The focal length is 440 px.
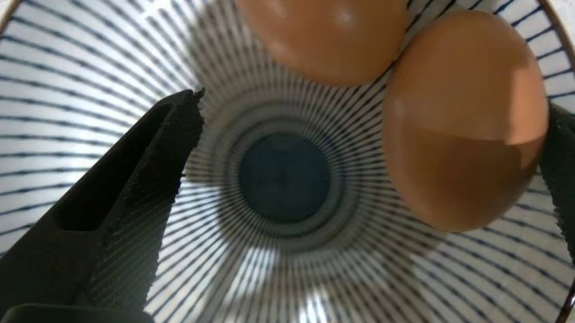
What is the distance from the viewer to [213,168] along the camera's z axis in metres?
0.160

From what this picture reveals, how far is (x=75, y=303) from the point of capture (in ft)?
0.232

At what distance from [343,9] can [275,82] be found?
0.048m

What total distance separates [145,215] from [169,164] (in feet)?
0.054

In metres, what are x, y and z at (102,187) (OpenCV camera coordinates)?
(-0.037, 0.005, 0.092)

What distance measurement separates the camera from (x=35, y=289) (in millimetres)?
72

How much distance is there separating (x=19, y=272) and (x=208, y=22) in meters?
0.098

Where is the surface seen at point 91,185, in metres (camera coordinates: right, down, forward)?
(-0.039, 0.005, 0.091)

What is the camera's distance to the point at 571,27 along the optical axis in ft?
0.441

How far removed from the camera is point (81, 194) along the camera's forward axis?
89mm

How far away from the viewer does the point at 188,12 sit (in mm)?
146

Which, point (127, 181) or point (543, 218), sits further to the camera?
point (543, 218)

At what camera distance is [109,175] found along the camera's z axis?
0.094 m

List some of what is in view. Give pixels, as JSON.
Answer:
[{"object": "blue-striped ceramic plate", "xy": [90, 59]}]

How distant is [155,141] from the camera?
10.2 centimetres

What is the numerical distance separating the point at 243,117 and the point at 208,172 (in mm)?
23
